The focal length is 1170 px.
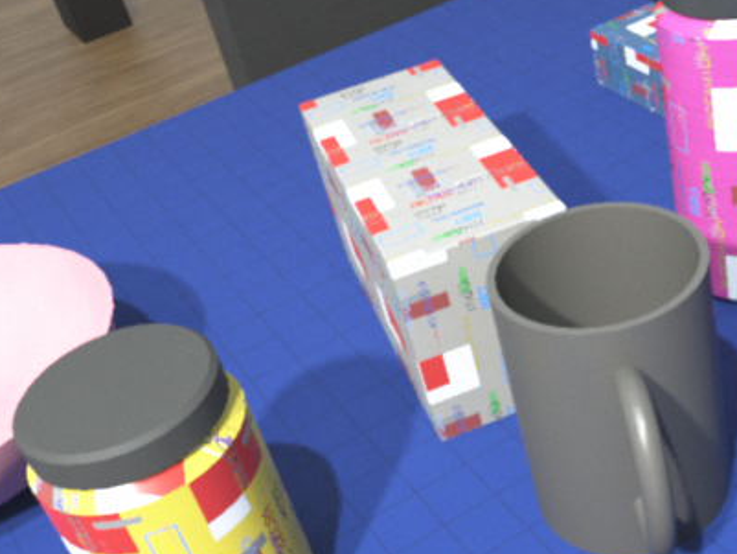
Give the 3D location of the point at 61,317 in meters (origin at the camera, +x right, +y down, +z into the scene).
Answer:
(-0.146, 0.020, 0.588)

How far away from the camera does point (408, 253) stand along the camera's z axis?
1.450ft

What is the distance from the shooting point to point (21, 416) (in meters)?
0.374

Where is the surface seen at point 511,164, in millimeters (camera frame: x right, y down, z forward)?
(58, -46, 477)

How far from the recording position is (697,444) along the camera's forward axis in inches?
15.29

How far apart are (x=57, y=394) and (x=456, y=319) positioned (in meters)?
0.152

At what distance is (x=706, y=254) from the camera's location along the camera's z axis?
0.371 metres

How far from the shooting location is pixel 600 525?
1.326ft

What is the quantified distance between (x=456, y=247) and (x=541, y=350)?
0.084 metres

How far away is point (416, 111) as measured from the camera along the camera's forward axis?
537 mm

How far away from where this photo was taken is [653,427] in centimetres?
34.1

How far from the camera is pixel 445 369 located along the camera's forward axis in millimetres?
467

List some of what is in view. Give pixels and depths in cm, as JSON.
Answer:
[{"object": "box", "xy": [429, 227], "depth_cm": 45.3}, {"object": "mug", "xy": [611, 365], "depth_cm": 36.0}]

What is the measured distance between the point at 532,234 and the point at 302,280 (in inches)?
8.80
